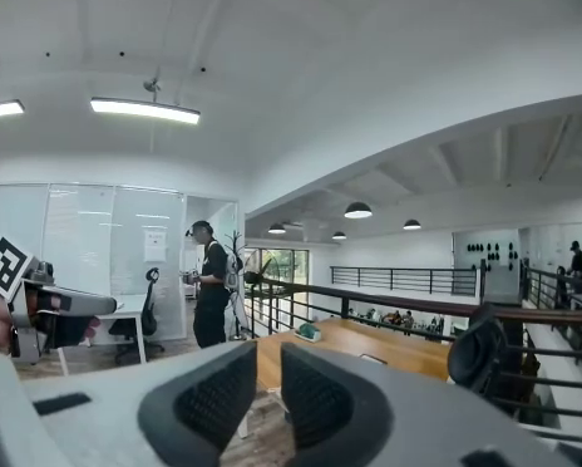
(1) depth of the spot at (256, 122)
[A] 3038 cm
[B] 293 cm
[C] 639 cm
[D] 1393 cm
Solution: [B]
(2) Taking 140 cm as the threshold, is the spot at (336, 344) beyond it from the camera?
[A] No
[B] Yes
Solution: [A]
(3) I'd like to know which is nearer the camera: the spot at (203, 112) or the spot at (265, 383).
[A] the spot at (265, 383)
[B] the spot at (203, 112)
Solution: [A]
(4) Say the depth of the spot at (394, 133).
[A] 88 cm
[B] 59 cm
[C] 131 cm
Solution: [C]
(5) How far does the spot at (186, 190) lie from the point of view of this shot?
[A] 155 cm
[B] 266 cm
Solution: [B]
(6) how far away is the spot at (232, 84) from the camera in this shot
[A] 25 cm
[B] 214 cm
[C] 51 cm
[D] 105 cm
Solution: [B]
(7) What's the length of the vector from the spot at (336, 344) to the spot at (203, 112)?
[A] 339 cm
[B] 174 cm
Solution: [A]
